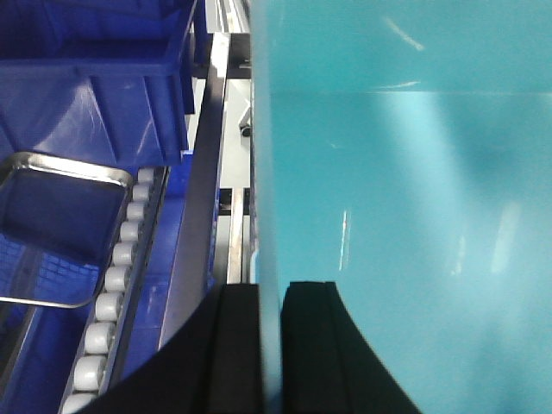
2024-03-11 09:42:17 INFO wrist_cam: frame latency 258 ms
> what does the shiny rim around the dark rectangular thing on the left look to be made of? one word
Metal
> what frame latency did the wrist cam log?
258 ms
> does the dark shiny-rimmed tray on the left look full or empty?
Looks empty
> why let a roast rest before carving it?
Resting helps the meat hold on to its juices when it's cut.
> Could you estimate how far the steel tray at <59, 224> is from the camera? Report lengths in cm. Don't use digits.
Fifty-five centimetres.
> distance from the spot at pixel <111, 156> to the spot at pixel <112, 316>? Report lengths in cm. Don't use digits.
Twenty-three centimetres.
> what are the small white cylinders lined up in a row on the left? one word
Rollers
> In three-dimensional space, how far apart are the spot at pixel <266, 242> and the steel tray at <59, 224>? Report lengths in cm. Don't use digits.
Fifty centimetres.
